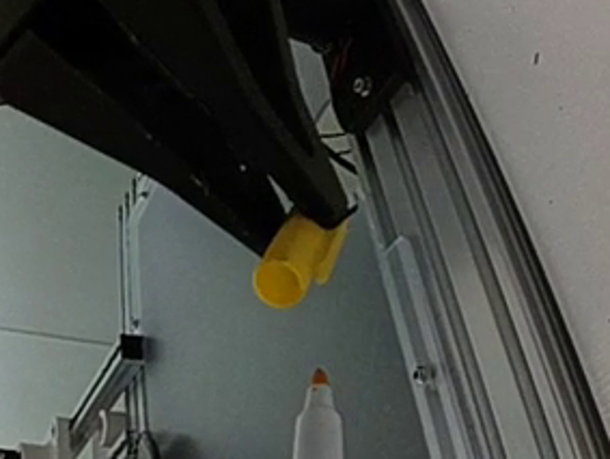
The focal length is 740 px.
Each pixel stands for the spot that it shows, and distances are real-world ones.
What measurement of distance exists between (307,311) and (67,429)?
622 millimetres

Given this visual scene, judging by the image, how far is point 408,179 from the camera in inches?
17.60

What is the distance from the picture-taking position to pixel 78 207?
4.979 ft

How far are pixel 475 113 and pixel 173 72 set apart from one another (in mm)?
297

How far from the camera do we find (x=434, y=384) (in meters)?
0.384

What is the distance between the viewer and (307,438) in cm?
12.2

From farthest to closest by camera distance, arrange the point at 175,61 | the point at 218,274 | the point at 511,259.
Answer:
the point at 218,274
the point at 511,259
the point at 175,61

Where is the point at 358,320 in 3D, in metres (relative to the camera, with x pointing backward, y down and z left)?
(-0.464, 0.057, -0.034)

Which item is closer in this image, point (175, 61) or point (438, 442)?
point (175, 61)

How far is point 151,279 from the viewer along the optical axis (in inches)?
33.46

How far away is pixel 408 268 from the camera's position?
422 mm

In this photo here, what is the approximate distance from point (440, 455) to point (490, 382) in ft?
0.165

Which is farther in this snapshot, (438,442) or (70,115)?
(438,442)

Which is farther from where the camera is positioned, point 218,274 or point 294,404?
point 218,274

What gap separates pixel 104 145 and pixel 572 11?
28.8cm

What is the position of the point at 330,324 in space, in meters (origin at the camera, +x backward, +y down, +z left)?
(-0.492, 0.063, -0.017)

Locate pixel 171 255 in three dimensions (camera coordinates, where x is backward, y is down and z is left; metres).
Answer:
(-0.797, 0.028, 0.145)

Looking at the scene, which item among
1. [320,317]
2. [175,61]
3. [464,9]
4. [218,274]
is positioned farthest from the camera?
[218,274]

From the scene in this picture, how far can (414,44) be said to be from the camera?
0.463m

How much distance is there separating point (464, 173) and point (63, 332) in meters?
1.633

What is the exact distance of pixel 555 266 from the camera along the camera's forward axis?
0.344m

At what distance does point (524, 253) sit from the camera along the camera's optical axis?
0.364 meters

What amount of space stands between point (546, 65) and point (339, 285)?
201 mm
